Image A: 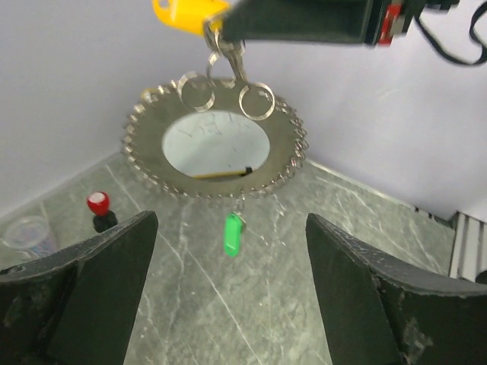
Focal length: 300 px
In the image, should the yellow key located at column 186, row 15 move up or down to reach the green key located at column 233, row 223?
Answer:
down
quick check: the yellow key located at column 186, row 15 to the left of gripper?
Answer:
yes
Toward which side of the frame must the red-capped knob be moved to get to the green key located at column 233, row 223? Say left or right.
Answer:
right
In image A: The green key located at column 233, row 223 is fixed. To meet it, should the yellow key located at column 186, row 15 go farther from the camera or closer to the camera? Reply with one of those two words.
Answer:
farther
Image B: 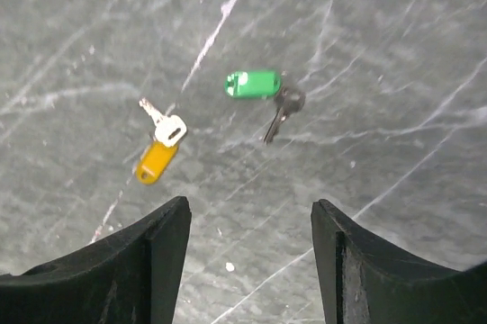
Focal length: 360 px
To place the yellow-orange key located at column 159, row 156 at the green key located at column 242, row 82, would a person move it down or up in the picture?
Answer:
up
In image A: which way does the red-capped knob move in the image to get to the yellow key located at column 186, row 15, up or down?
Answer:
up
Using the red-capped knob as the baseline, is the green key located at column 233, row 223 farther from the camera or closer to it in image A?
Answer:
closer
